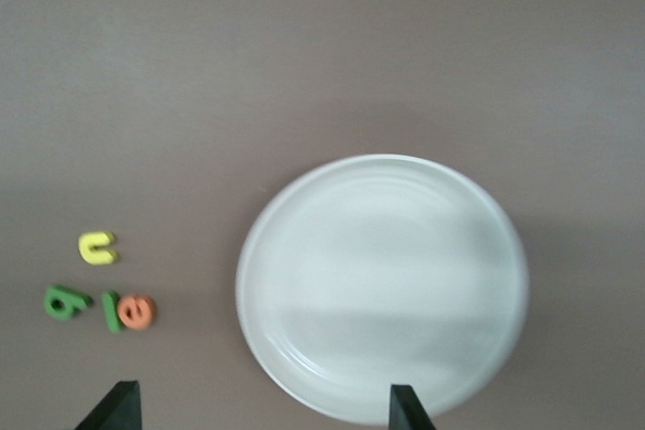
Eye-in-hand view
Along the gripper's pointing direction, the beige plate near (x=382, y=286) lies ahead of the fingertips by 0.152 m.
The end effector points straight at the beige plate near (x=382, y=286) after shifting 0.076 m to the right and 0.007 m up.
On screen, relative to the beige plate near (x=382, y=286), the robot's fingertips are lower.
